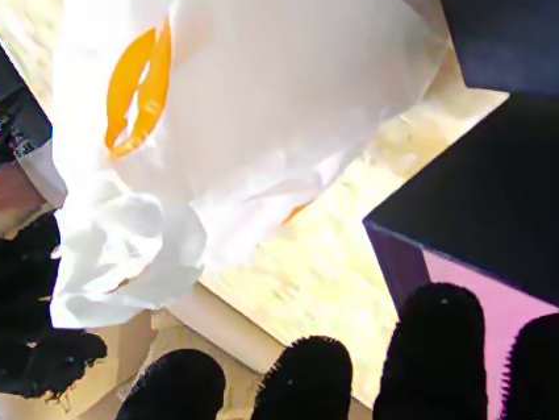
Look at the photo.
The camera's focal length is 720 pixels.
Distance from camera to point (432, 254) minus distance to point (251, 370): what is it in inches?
About -17.9 inches.
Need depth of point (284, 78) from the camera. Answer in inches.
About 8.0 inches.
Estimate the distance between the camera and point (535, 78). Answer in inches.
About 8.2 inches.
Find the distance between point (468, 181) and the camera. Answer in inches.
About 8.3 inches.
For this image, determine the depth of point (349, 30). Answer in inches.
About 8.4 inches.
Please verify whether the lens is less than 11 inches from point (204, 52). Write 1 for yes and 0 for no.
1
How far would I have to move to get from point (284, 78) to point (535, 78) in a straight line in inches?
About 2.6 inches.
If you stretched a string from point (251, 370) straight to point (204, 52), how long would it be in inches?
About 20.4 inches.
